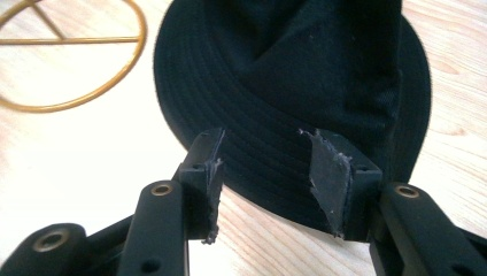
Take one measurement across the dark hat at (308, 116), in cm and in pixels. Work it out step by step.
Physical span ≈ 21.9 cm
Edges: (164, 116), (427, 116)
Span in pixels = 427 - 164 = 263 px
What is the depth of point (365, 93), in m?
0.125
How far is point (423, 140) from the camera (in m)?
0.196
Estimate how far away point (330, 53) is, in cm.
13.1
